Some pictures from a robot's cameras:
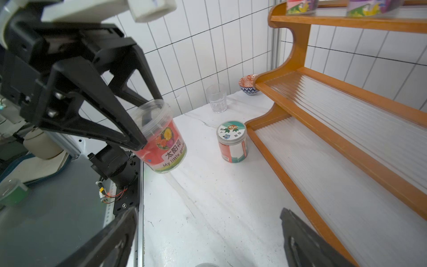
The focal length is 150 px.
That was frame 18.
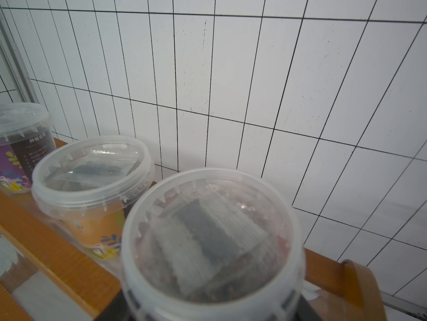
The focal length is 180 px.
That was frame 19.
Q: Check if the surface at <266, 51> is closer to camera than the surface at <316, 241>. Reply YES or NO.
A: YES
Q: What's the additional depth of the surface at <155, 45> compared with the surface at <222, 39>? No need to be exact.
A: ~46 millimetres
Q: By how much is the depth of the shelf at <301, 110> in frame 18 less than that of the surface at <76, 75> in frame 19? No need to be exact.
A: 169 millimetres
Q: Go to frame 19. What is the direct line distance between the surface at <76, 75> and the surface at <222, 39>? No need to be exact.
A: ~409 millimetres
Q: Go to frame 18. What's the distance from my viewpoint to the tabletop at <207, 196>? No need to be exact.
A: ~385 millimetres
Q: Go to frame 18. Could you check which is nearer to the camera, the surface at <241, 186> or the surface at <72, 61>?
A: The surface at <72, 61>
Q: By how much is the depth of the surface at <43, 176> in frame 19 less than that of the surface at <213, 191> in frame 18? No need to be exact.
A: 289 millimetres
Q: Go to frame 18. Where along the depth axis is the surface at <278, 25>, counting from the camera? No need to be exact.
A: ~335 millimetres
